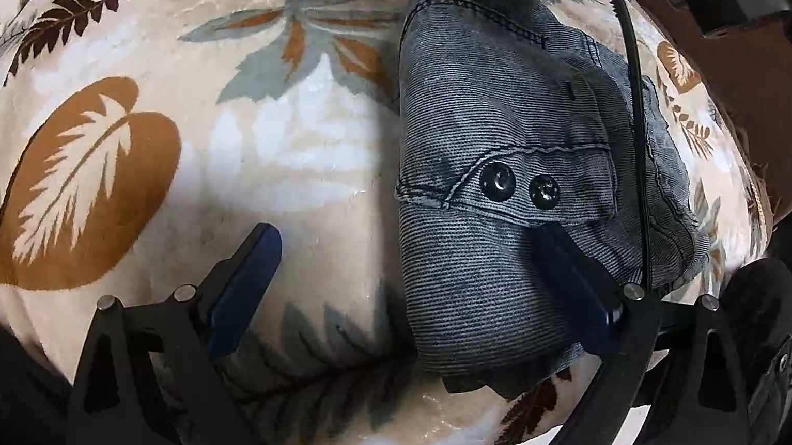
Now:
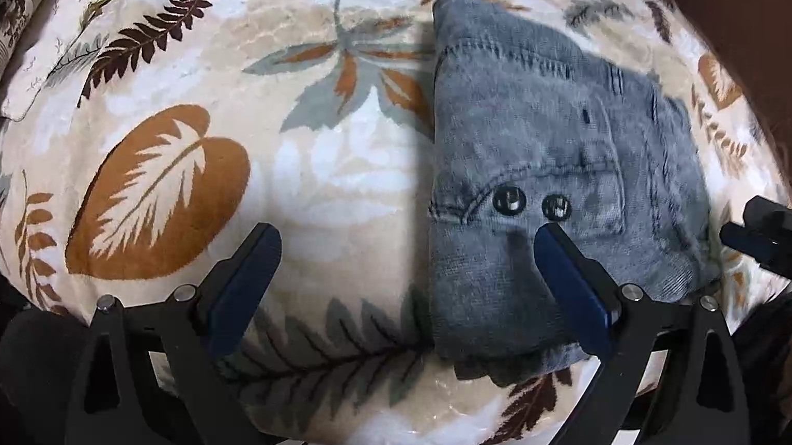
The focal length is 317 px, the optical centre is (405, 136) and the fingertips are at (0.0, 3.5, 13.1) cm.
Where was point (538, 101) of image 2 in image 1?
[519, 70]
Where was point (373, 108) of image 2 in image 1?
[324, 76]
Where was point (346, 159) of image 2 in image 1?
[295, 133]
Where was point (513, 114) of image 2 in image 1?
[494, 83]
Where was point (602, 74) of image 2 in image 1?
[577, 44]
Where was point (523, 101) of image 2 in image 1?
[503, 68]
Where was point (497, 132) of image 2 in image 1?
[479, 101]
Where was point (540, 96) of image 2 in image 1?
[521, 64]
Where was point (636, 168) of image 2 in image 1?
[623, 147]
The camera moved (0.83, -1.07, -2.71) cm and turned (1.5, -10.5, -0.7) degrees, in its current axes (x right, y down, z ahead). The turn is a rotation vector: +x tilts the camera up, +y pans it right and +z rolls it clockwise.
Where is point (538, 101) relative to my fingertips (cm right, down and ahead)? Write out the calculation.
In image 1: (519, 70)
Lens distortion: small
With the camera's turn undone = (519, 70) rotated by (-1.5, 10.5, 0.7) degrees = (590, 75)
Disparity in x = 590 − 538 = 52 px
Pixels from centre = 590 − 405 = 185 px
Depth = (focal length × move right − pixels from centre × move ahead) / disparity = (317 × 0.83 − 185 × (-2.71)) / 52 = (263.11 − (-501.35)) / 52 = 764.46 / 52 = 14.7 cm
Right of the camera ≈ 6.6 cm
Down from the camera ≈ -1.7 cm
From the fingertips = (right, down, depth) − fingertips = (6.6, -1.7, 14.7) − (0.0, 3.5, 13.1) = (6.6, -5.2, 1.6) cm
Between the fingers? no
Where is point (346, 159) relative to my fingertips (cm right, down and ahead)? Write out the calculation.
In image 1: (295, 133)
Lens distortion: small
With the camera's turn undone = (295, 133) rotated by (-1.5, 10.5, 0.7) degrees = (357, 140)
Disparity in y = 140 − 159 = -19 px
Pixels from centre = 140 − 136 = 4 px
Depth = (focal length × move down − pixels from centre × move ahead) / disparity = (317 × (-1.07) − 4 × (-2.71)) / (-19) = (-339.19 − (-10.84)) / (-19) = -328.35 / (-19) = 17.3 cm
Right of the camera = (x − centre x) × depth / focal length = (346 − 405) × 17.3 / 317 = -3.2 cm
Down from the camera = (y − centre y) × depth / focal length = (159 − 136) × 17.3 / 317 = 1.3 cm
From the fingertips = (right, down, depth) − fingertips = (-3.2, 1.3, 17.3) − (0.0, 3.5, 13.1) = (-3.2, -2.2, 4.2) cm
Between the fingers? no
